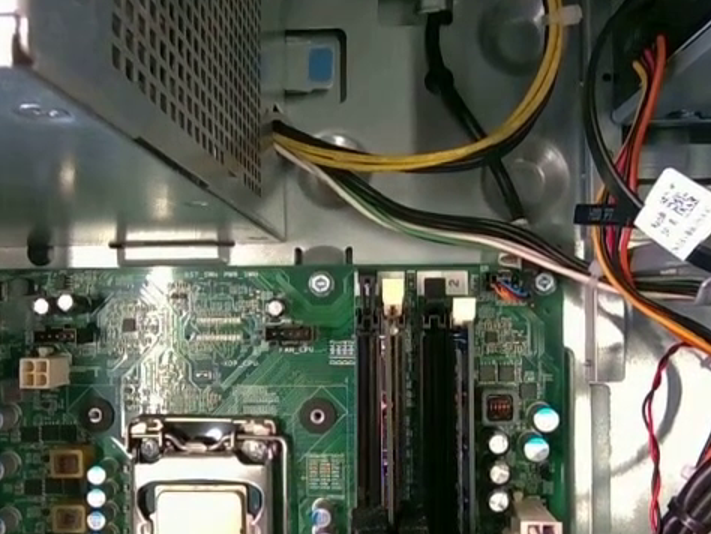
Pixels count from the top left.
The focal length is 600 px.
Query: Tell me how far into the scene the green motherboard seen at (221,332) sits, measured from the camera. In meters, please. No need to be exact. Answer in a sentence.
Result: The distance from the camera to the green motherboard seen at (221,332) is 0.20 m.
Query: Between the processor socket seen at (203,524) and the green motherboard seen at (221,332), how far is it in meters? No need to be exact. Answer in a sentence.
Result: The Euclidean distance from the green motherboard seen at (221,332) to the processor socket seen at (203,524) measures 0.06 m.
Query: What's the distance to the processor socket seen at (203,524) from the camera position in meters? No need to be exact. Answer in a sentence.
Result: The depth of the processor socket seen at (203,524) is 0.19 m.
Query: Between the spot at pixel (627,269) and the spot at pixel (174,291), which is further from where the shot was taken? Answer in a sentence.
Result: Given the spot at pixel (174,291) and the spot at pixel (627,269), the farther one from the lens is the spot at pixel (174,291).
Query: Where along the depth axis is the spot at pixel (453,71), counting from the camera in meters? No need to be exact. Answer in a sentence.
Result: The camera is separated from the spot at pixel (453,71) by 0.21 m.
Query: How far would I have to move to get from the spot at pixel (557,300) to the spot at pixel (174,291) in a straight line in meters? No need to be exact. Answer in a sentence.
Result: The estimated distance from the spot at pixel (174,291) to the spot at pixel (557,300) is 0.13 m.
